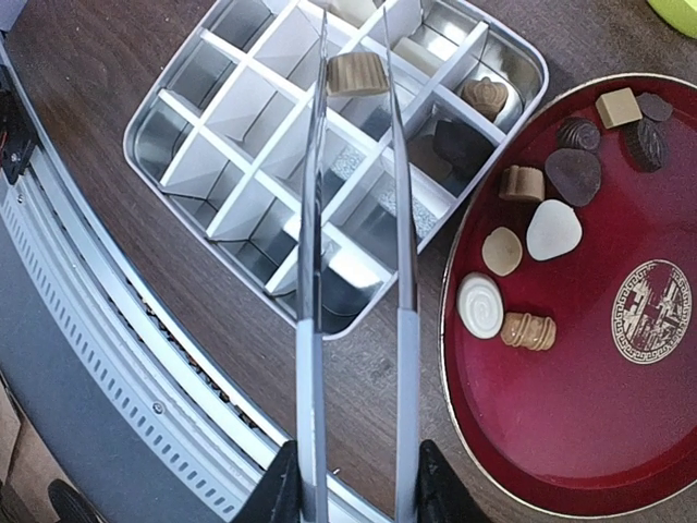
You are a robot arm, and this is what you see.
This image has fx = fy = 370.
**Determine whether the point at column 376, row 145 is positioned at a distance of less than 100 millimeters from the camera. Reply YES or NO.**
NO.

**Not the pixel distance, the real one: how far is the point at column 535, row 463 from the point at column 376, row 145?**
232 millimeters.

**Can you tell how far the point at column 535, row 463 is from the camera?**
210 millimeters.

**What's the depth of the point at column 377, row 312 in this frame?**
226 millimeters.

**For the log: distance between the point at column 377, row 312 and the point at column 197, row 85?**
187 millimeters.

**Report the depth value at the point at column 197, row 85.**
209 millimeters.

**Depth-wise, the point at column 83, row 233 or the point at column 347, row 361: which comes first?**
The point at column 347, row 361.

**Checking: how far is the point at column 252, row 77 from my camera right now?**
187 millimeters.

